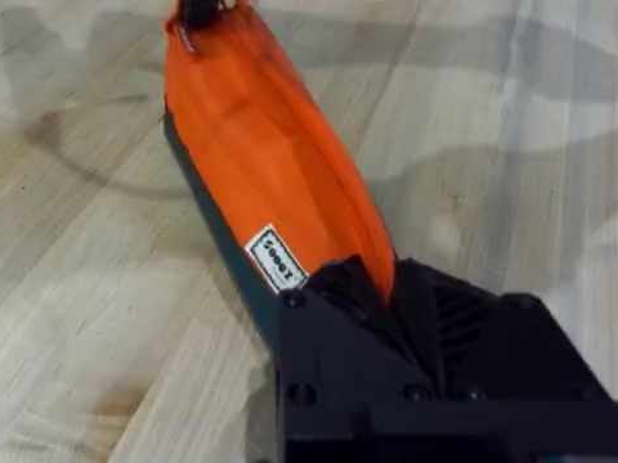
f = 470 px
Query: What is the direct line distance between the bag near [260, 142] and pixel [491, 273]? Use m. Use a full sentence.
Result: The real-world distance between the bag near [260, 142] and pixel [491, 273] is approximately 0.170 m.
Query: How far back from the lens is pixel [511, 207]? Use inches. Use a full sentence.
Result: Seen from the camera, pixel [511, 207] lies at a depth of 13.1 in.
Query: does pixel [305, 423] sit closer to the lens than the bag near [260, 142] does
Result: yep
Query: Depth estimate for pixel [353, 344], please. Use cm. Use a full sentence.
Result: The camera sees pixel [353, 344] at a depth of 12.4 cm.
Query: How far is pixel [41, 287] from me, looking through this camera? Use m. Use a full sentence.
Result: Pixel [41, 287] has a depth from the camera of 0.238 m.
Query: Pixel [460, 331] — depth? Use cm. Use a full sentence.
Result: Pixel [460, 331] is at a depth of 13.2 cm.
